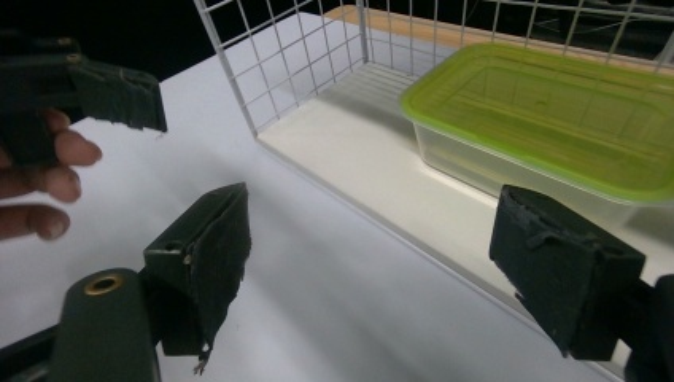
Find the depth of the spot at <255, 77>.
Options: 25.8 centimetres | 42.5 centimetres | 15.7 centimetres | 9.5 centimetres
42.5 centimetres
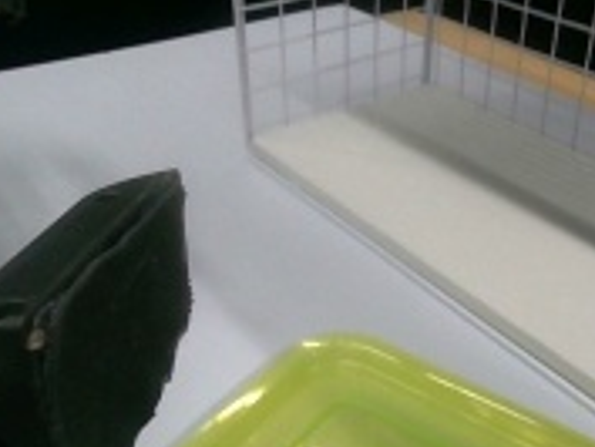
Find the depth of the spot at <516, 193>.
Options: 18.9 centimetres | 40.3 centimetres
40.3 centimetres
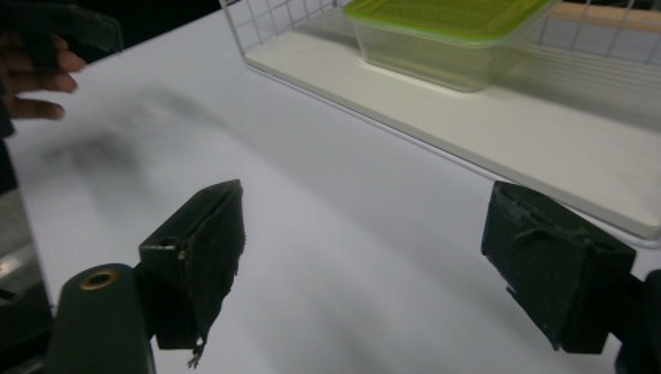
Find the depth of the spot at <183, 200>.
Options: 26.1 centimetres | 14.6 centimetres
26.1 centimetres
